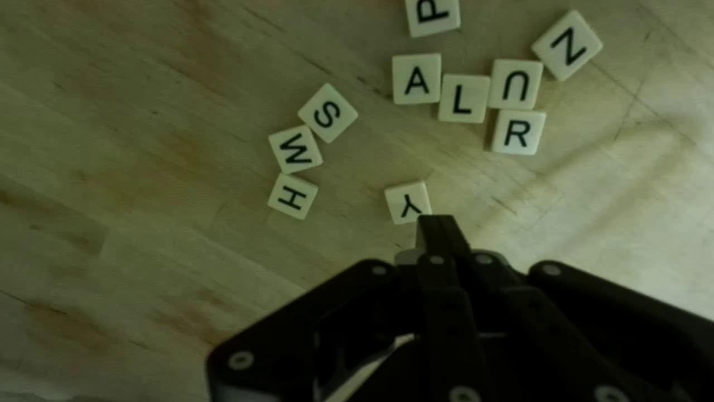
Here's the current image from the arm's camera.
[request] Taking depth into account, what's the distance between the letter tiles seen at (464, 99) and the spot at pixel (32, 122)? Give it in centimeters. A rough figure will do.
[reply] 19
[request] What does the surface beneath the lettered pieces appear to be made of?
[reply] Wood
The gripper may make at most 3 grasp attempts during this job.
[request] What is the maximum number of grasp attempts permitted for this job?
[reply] A maximum of 3 grasp attempts is permitted.
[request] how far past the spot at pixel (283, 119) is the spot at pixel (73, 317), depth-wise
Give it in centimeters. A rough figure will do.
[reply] 6
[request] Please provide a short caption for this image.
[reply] A dark gripper reaches over scattered letter tiles.
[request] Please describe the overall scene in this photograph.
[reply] Several pale square tiles bearing dark letters are scattered across a worn, light brown surface. A dark mechanical gripper extends into view from the bottom of the image. The lighting is uneven, with the left side appearing darker than the right.
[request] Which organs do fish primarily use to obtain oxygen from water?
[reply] Fish primarily use their gills to obtain oxygen from water.
